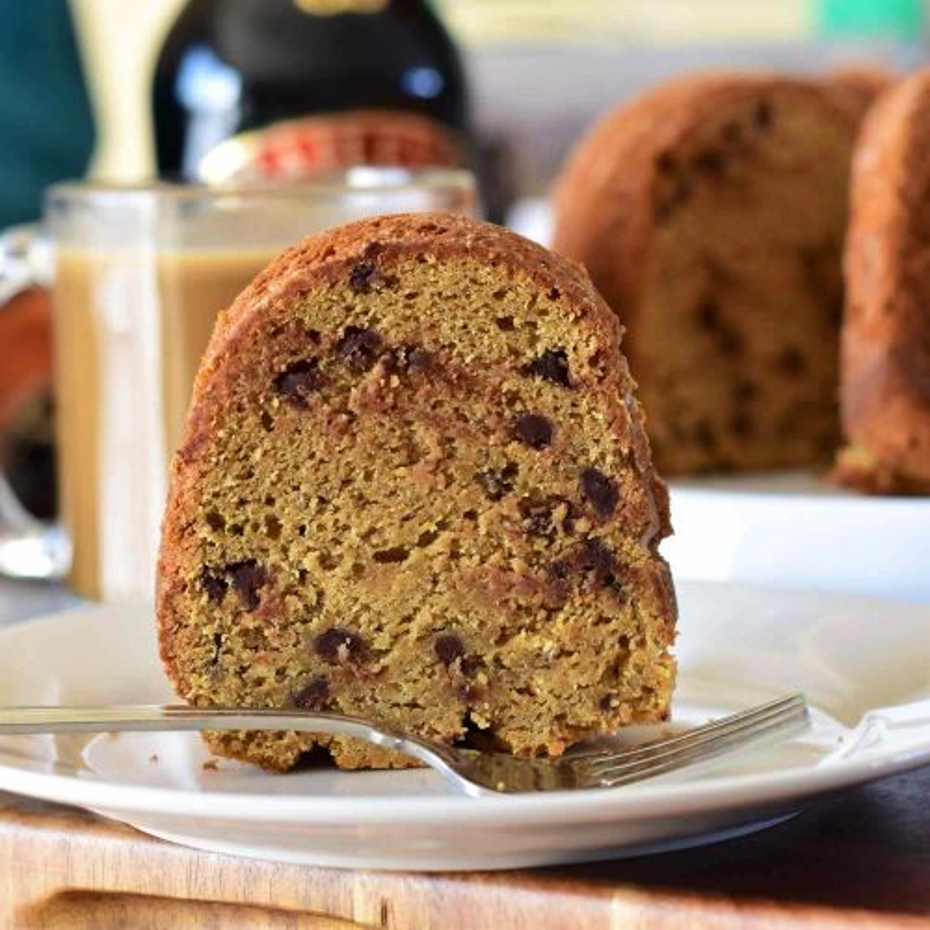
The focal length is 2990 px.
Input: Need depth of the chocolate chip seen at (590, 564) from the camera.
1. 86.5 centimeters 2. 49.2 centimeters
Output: 2
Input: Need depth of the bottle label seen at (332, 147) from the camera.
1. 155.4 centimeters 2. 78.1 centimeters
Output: 2
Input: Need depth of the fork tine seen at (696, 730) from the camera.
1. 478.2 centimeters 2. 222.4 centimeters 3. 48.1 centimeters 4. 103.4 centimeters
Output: 3
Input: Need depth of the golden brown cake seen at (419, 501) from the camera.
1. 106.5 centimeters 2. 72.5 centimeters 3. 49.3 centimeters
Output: 3
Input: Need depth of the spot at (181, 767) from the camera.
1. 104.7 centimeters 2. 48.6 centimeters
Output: 2
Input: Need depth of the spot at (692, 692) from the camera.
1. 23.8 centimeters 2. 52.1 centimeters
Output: 2
